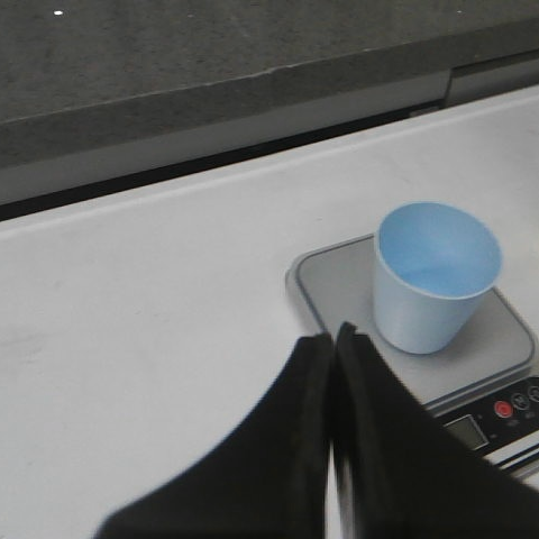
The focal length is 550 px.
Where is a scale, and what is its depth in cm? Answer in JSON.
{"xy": [490, 386], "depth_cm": 36.8}
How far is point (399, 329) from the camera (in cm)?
34.8
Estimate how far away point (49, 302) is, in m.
0.42
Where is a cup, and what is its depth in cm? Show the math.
Pixel: (437, 264)
Edge pixels: (437, 202), (437, 350)
Span in the image = 350 − 202 = 148 px
Physical span ≈ 9.7 cm
Depth = focal length × physical span ÷ span in the image = 550 × 9.7 ÷ 148 = 36.0 cm
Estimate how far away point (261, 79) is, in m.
0.47
